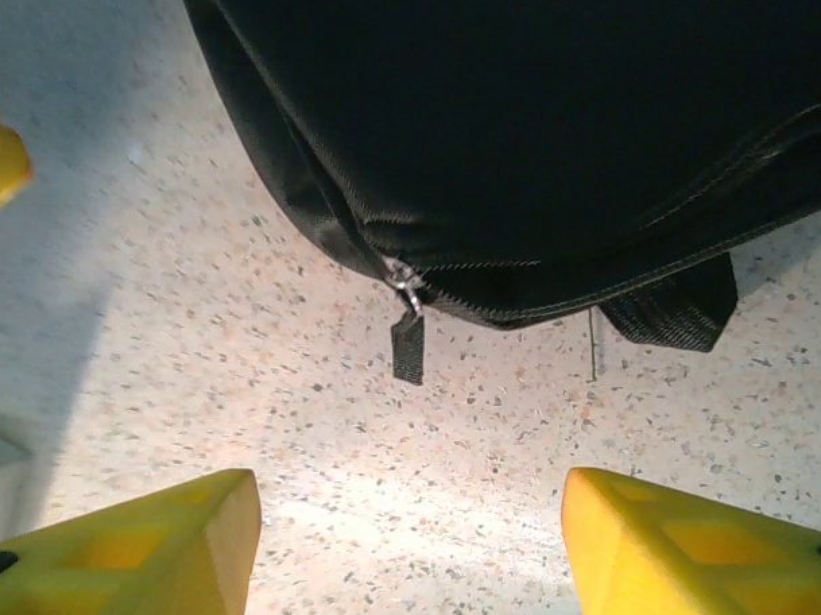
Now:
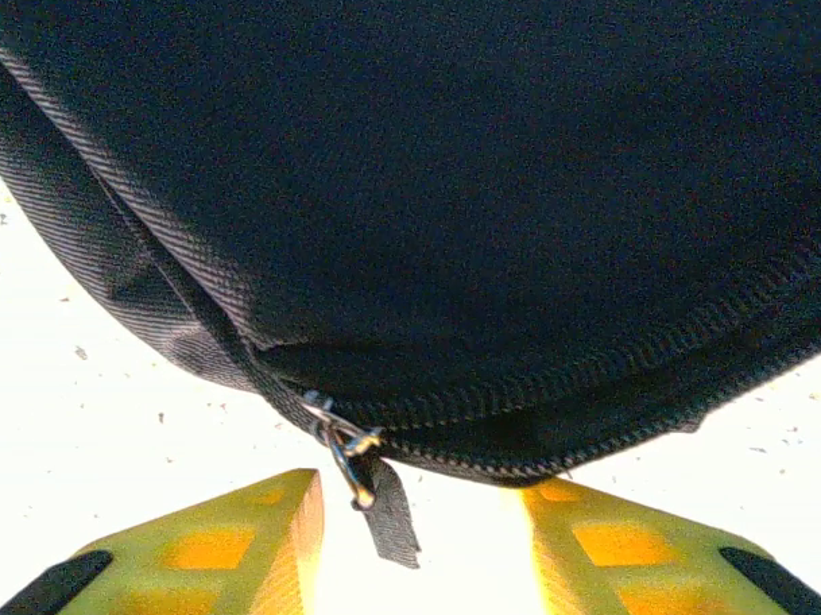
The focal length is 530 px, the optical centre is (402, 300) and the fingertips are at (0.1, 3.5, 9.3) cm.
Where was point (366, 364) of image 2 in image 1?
[424, 235]
